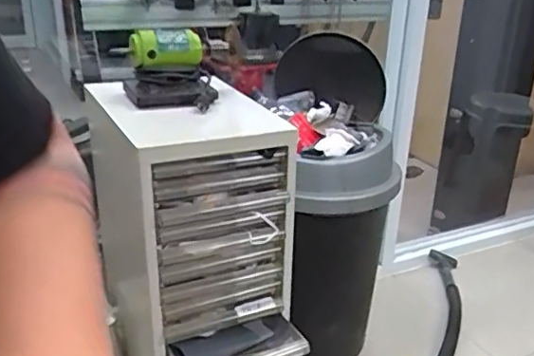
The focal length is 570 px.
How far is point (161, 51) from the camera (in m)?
1.073
